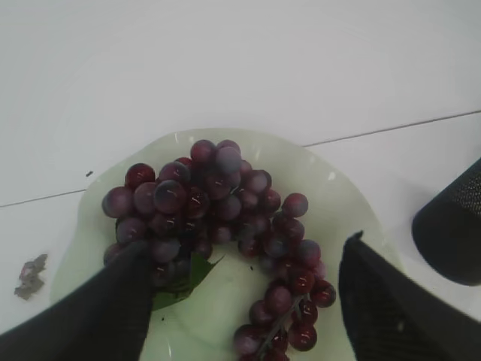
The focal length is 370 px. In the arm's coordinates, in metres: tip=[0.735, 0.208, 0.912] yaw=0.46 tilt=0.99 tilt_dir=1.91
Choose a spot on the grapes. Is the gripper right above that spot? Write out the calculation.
Grapes: pixel (204, 195)
Going straight down, the gripper lands at: (203, 353)
Error right in the picture ≈ -0.013 m
Error up in the picture ≈ 0.071 m
Picture right, in the arm's axes = (cos(yaw), sin(yaw)) = (cos(0.46), sin(0.46)) = (0.896, 0.444)
Picture up, in the arm's axes = (-sin(yaw), cos(yaw)) = (-0.444, 0.896)
Move = error right × picture right + error up × picture up = -0.013 × (0.896, 0.444) + 0.071 × (-0.444, 0.896) = (-0.043, 0.058) m
New position = tip + move = (0.735, 0.208) + (-0.043, 0.058) = (0.692, 0.266) m
Distance to move = √((-0.043)² + 0.058²) = 0.072 m
Lined up (within 0.02 m)? 0.072 ≥ 0.02, so no
